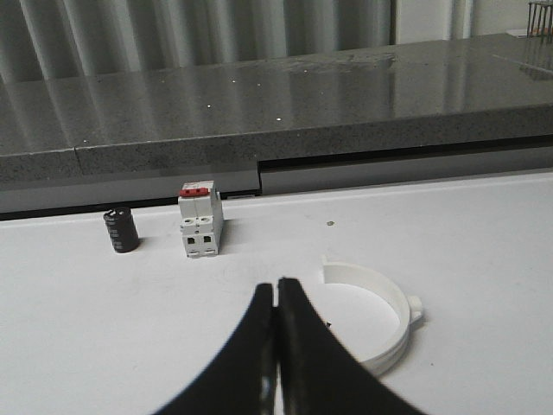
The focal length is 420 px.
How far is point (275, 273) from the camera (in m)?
0.43
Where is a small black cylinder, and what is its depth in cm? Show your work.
Position in the image: (122, 230)
Endpoints: (115, 209), (129, 251)
Apparent size = √((129 − 115)² + (251 − 209)²) = 44 px
True size ≈ 5.2 cm
Depth = focal length × true size / apparent size = 420 × 5.2 / 44 = 49.6 cm
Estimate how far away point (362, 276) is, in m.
0.39
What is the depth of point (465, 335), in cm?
33.6
